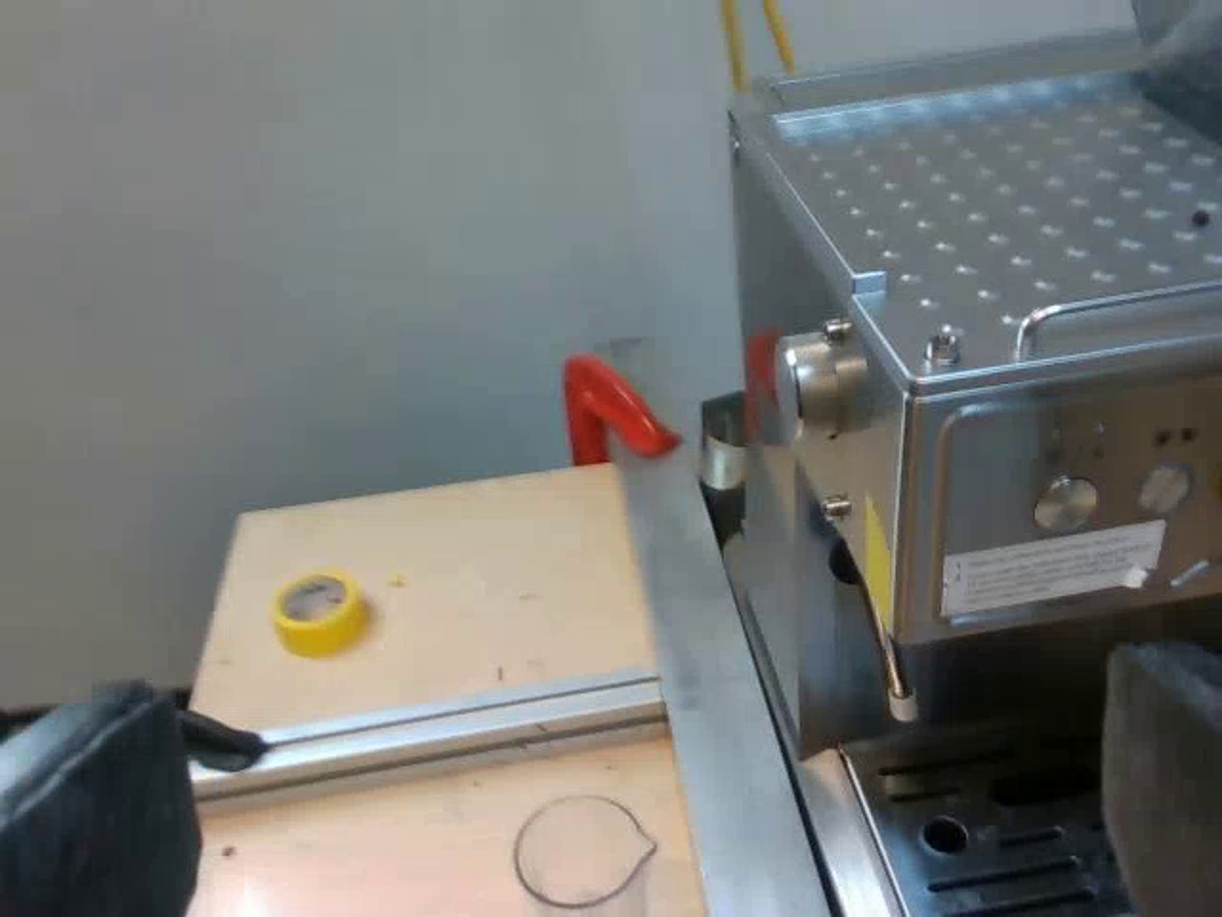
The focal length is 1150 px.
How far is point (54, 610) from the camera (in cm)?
100.0
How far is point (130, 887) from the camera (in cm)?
10.6
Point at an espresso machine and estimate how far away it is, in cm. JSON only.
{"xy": [982, 234], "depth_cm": 37.9}
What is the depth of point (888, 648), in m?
0.52
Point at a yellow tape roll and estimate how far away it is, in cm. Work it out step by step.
Position in the image: (319, 616)
Edges: (278, 635), (359, 595)
Apparent size = √((359 − 278)² + (635 − 595)²) = 90 px
True size ≈ 5.5 cm
Depth = focal length × true size ÷ apparent size = 1150 × 5.5 ÷ 90 = 70.3 cm
